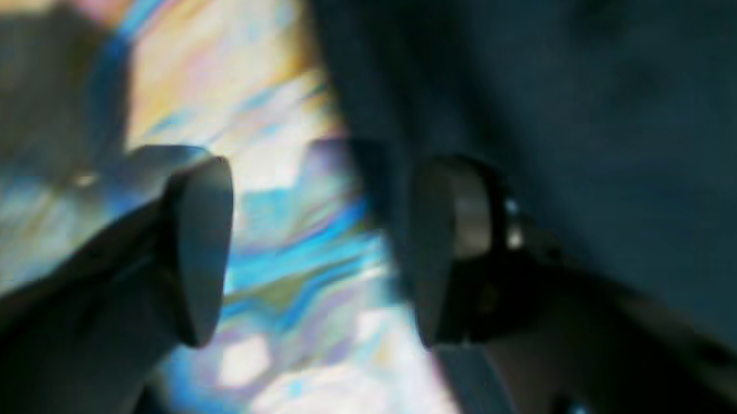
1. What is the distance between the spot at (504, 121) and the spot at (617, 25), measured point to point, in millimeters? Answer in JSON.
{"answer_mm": 63}
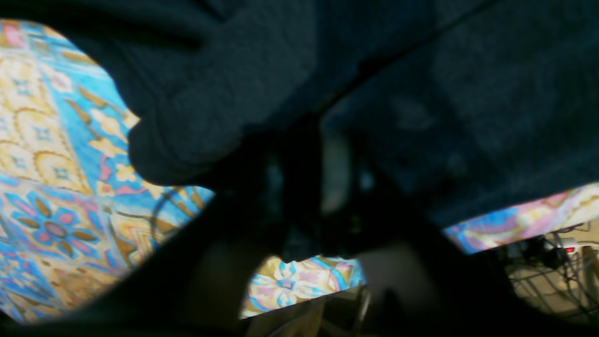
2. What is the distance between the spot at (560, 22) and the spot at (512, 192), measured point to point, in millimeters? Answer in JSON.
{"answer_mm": 66}
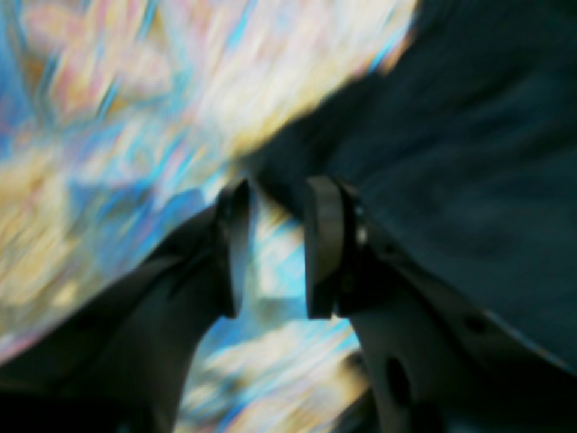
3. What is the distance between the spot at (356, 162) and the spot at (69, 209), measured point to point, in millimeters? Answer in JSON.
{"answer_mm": 163}
